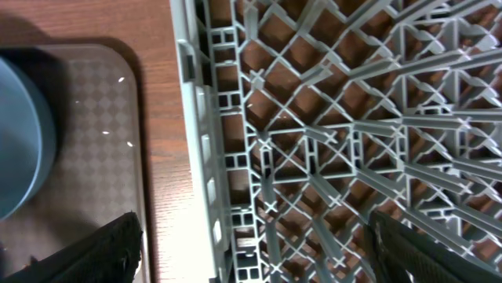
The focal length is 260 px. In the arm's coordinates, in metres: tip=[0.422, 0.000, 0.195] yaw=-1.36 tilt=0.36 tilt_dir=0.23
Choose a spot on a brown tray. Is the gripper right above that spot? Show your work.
Brown tray: pixel (81, 75)
Going straight down, the gripper lands at: (251, 160)
Offset right in the image ≈ -0.194 m
Offset up in the image ≈ 0.096 m
Image right, in the arm's axes = (cos(yaw), sin(yaw)) = (cos(-1.36), sin(-1.36)) = (0.209, -0.978)
Image up, in the arm's axes = (-sin(yaw), cos(yaw)) = (0.978, 0.209)
Move = offset right × image right + offset up × image up = -0.194 × (0.209, -0.978) + 0.096 × (0.978, 0.209) = (0.053, 0.210) m
Target = tip + move = (0.422, 0.000) + (0.053, 0.210) = (0.475, 0.210) m
Distance to move = √(0.053² + 0.210²) = 0.217 m
Lined up (within 0.02 m)? 0.217 ≥ 0.02, so no
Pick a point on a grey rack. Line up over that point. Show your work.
Grey rack: pixel (413, 61)
Going straight down, the gripper lands at: (251, 160)
Offset right in the image ≈ 0.159 m
Offset up in the image ≈ 0.101 m
Image right, in the arm's axes = (cos(yaw), sin(yaw)) = (cos(-1.36), sin(-1.36)) = (0.209, -0.978)
Image up, in the arm's axes = (-sin(yaw), cos(yaw)) = (0.978, 0.209)
Move = offset right × image right + offset up × image up = 0.159 × (0.209, -0.978) + 0.101 × (0.978, 0.209) = (0.132, -0.134) m
Target = tip + move = (0.422, 0.000) + (0.132, -0.134) = (0.554, -0.134) m
Distance to move = √(0.132² + (-0.134)²) = 0.188 m
Lined up before moving (within 0.02 m)? 0.188 ≥ 0.02, so no
